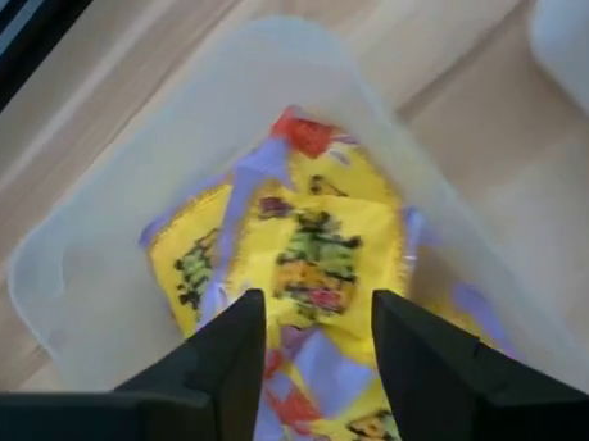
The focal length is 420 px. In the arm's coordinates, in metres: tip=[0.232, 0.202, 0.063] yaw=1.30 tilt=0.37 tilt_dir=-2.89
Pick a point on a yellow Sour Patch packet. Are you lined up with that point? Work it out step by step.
Yellow Sour Patch packet: pixel (180, 236)
Where the gripper would land: (330, 288)
Offset right in the image ~ -0.066 m
Offset up in the image ~ 0.017 m
Image right, in the arm's axes = (cos(yaw), sin(yaw)) = (cos(1.30), sin(1.30)) = (0.267, 0.964)
Image up, in the arm's axes = (-sin(yaw), cos(yaw)) = (-0.964, 0.267)
Move = offset right * image right + offset up * image up = -0.066 * (0.267, 0.964) + 0.017 * (-0.964, 0.267) = (-0.034, -0.059) m
Target = tip + move = (0.232, 0.202) + (-0.034, -0.059) = (0.198, 0.143) m
Distance to move = sqrt((-0.034)**2 + (-0.059)**2) = 0.068 m
Lined up (within 0.02 m)? 0.068 >= 0.02, so no
